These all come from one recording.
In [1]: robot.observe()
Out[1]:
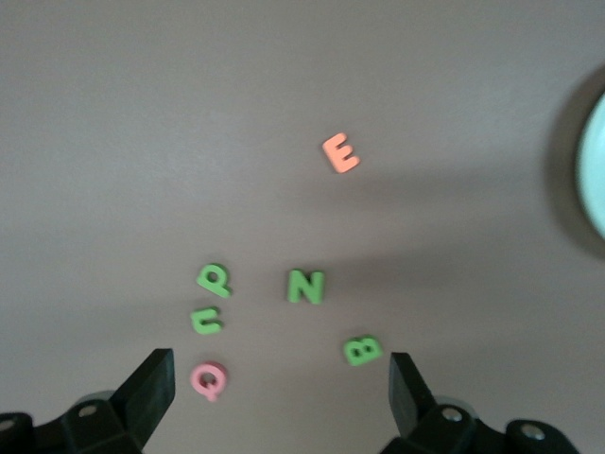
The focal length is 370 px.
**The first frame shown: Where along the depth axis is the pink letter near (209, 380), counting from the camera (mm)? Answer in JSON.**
{"result_mm": 362}

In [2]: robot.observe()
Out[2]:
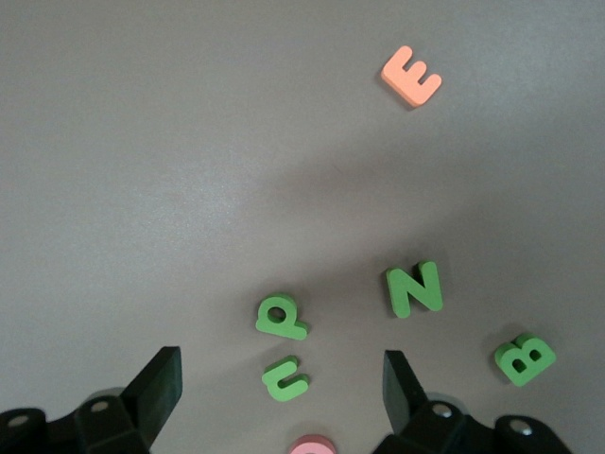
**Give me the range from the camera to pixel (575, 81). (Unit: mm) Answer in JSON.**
{"result_mm": 217}

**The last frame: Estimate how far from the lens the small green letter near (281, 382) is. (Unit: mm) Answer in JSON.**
{"result_mm": 238}

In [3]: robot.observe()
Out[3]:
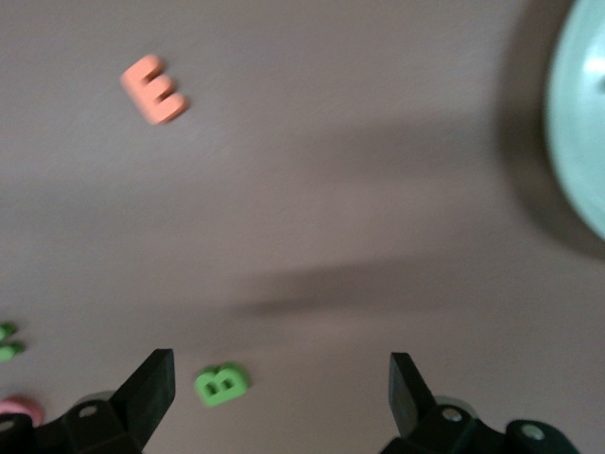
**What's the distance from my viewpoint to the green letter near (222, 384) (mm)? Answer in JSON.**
{"result_mm": 243}

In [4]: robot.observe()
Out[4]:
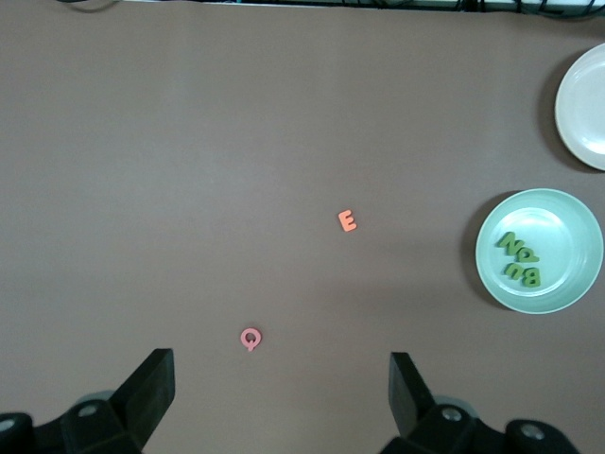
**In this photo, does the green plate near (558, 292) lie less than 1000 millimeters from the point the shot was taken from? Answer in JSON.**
{"result": true}

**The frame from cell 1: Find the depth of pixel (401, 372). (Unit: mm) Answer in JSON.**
{"result_mm": 131}

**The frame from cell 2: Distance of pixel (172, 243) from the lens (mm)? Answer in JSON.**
{"result_mm": 231}

